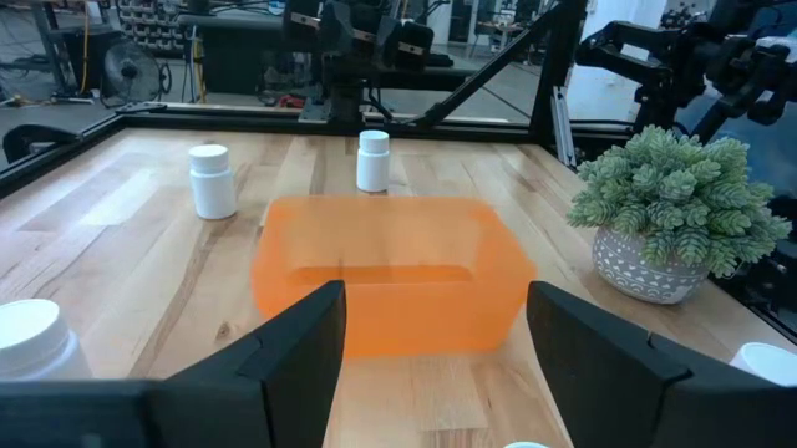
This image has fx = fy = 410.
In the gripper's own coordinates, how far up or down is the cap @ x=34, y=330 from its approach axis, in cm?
down by 5.7 cm

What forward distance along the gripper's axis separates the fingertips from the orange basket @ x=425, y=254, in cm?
25.0 cm

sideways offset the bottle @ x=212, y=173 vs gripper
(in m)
left by 0.205 m

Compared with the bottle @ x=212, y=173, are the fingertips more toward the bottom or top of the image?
bottom

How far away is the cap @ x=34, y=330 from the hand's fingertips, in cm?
20.8 cm

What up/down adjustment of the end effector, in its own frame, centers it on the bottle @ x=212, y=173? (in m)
down by 0.032 m

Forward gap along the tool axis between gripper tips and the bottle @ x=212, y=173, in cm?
30.8 cm

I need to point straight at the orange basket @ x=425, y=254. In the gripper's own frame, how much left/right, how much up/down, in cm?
right by 1.0 cm and down by 9.6 cm

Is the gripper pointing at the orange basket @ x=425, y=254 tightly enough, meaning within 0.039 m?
no

